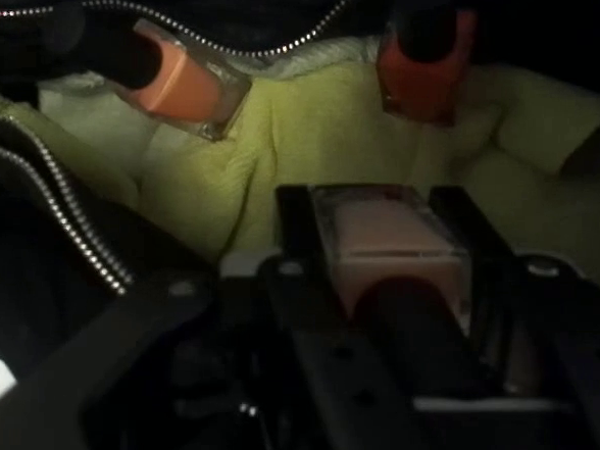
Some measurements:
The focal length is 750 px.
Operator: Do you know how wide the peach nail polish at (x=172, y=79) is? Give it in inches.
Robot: 1.0
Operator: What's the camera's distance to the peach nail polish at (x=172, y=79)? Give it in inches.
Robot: 9.6
